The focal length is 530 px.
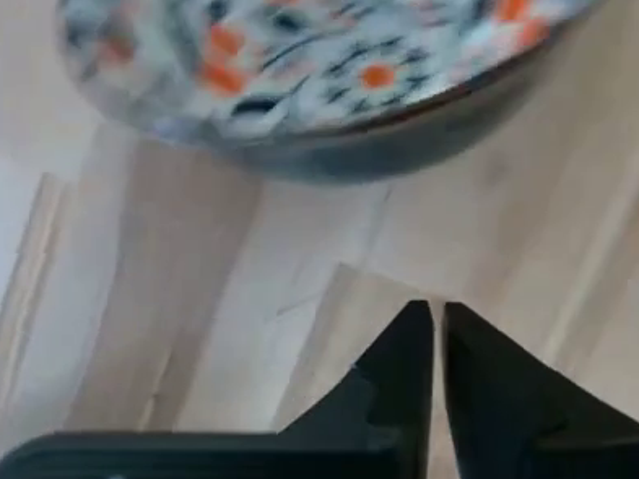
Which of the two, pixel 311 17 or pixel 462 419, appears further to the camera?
pixel 311 17

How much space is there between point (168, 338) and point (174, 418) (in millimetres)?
31

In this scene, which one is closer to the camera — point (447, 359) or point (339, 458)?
point (339, 458)

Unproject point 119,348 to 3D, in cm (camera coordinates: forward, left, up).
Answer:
(19.5, 6.9, -3.8)

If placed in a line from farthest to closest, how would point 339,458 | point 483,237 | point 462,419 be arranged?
point 483,237
point 462,419
point 339,458

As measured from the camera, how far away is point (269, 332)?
191 millimetres

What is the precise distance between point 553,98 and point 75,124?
0.156 metres

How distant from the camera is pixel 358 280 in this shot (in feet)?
0.606

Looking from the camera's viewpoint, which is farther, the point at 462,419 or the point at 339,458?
the point at 462,419

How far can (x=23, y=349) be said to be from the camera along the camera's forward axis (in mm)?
198

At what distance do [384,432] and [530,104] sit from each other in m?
0.145

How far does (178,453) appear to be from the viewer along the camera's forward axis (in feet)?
0.117

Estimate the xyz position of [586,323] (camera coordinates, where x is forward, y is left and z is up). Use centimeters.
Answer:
(18.2, -9.8, -3.1)

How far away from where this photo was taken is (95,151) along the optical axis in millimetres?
182

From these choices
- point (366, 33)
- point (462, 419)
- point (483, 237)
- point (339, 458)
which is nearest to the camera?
point (339, 458)

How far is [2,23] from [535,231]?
18.3 centimetres

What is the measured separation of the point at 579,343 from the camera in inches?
7.24

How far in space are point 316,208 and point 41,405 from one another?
0.121m

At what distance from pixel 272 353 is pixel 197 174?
67 millimetres

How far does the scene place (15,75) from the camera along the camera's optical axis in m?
0.178

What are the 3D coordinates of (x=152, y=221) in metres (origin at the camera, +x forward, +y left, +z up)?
(0.185, 0.055, 0.006)

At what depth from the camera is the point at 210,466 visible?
0.036 meters

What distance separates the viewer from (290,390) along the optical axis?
0.639ft
